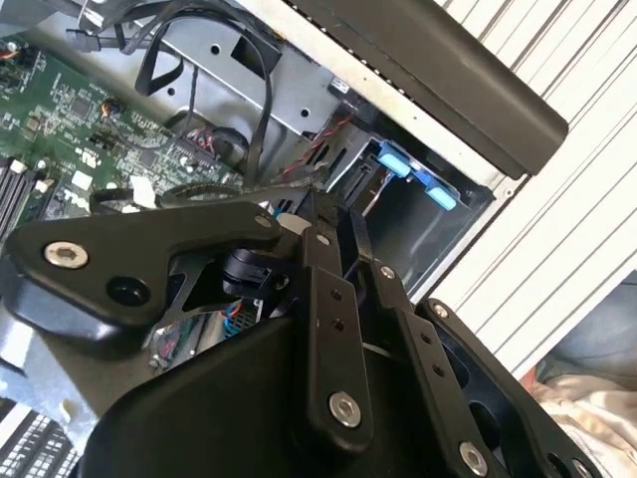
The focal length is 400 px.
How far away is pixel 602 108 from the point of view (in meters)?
0.352

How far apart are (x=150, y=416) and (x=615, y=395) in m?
0.810

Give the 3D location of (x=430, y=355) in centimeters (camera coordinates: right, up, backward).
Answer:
(2.6, -2.6, -8.9)

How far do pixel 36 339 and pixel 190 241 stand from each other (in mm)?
34

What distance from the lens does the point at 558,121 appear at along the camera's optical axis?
7.16 inches

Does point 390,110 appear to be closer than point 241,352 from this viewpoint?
No

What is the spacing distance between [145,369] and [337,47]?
0.464 ft

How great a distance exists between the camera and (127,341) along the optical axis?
6.6cm

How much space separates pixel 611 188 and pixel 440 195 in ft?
0.962

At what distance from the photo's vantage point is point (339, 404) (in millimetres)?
65

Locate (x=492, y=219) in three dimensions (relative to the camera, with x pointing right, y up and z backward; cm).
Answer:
(8.8, 1.0, -19.8)

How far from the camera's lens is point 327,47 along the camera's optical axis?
16.0 cm

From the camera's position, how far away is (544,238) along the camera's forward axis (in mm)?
397

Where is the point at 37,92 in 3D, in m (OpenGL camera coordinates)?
(-0.209, 0.109, -0.291)

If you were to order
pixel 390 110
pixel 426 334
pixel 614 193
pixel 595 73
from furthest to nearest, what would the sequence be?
pixel 614 193
pixel 595 73
pixel 390 110
pixel 426 334

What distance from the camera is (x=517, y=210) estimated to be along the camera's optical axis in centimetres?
38.2

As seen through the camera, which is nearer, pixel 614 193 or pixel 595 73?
pixel 595 73

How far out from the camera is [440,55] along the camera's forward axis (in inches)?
6.46

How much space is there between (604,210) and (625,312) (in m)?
0.391

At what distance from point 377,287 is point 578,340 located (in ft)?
2.530

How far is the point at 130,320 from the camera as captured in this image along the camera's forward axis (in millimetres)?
64

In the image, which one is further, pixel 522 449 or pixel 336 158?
pixel 336 158

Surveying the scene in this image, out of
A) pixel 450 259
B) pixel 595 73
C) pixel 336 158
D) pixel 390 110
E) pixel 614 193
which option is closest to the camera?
pixel 390 110
